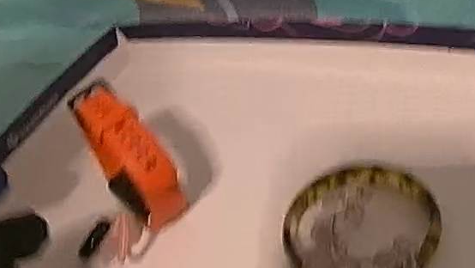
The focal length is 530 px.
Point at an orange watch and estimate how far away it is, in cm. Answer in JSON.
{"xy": [141, 176], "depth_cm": 19.6}
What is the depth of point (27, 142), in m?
0.292
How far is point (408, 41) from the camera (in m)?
0.260
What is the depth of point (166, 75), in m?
0.333
